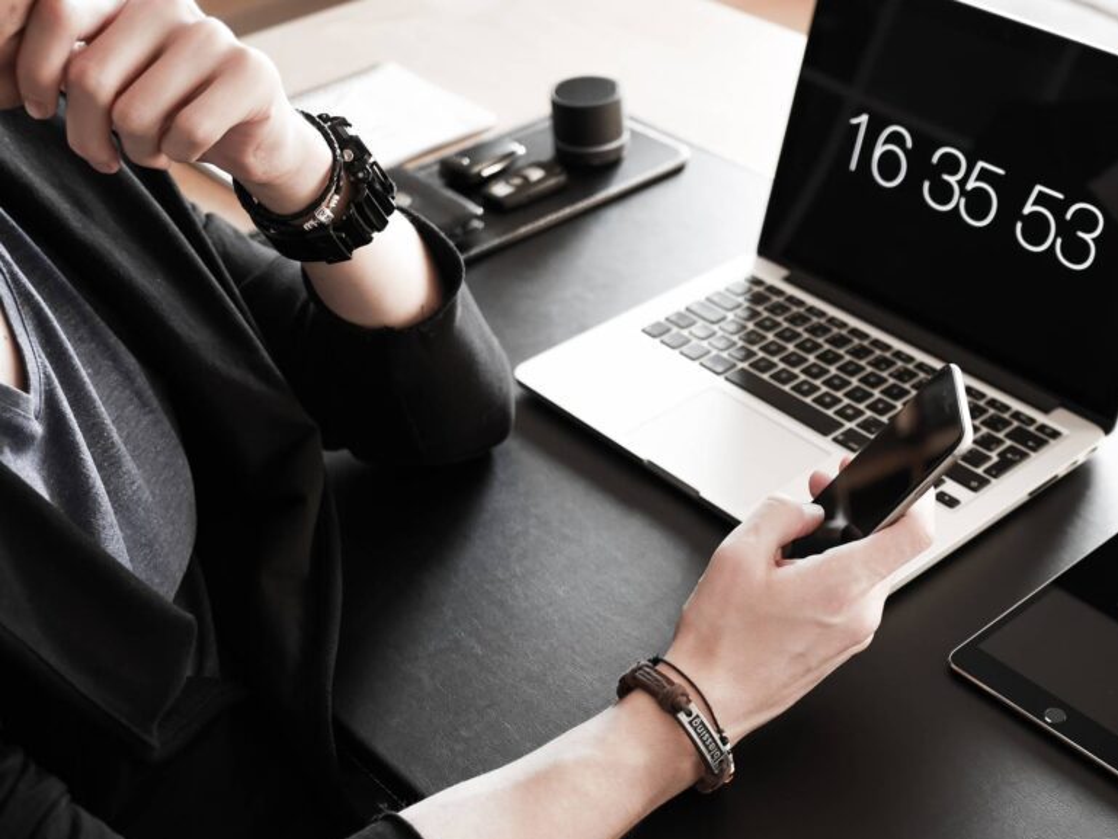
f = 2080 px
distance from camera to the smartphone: 1.064 m.
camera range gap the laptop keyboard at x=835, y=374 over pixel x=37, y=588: 0.281 m.
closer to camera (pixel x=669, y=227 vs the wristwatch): The wristwatch.
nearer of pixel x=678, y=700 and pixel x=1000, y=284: Pixel x=678, y=700.
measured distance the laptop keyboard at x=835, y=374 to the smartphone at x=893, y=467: 0.207 m.
